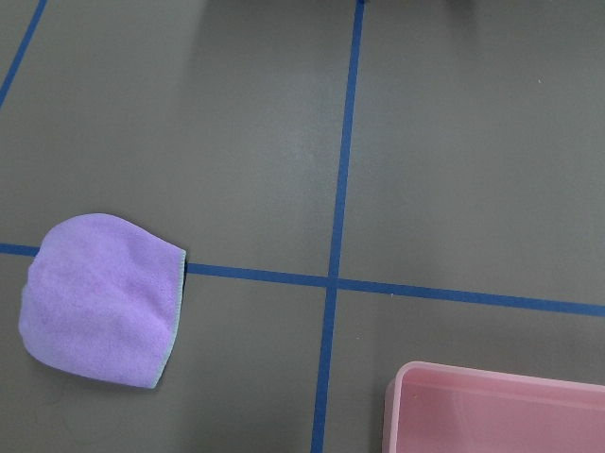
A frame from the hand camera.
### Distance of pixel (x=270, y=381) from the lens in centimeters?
38.9 cm.

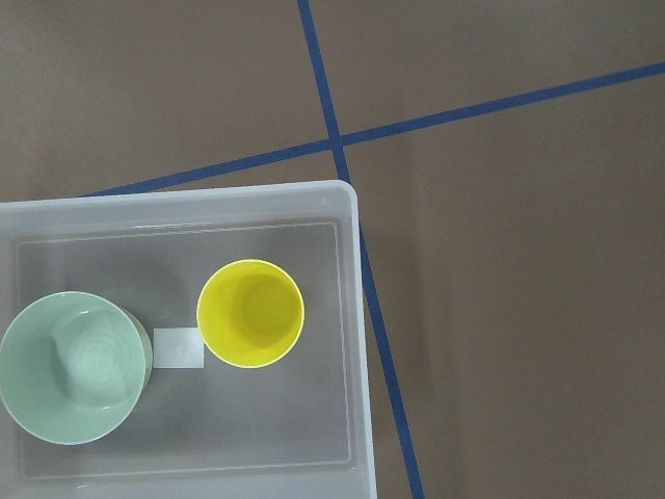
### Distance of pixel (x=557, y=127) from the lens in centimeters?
42.8 cm.

